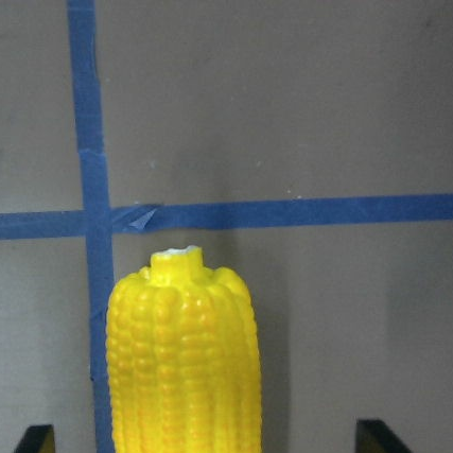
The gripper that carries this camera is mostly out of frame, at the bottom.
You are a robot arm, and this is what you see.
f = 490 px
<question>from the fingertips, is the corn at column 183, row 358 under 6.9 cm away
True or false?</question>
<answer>true</answer>
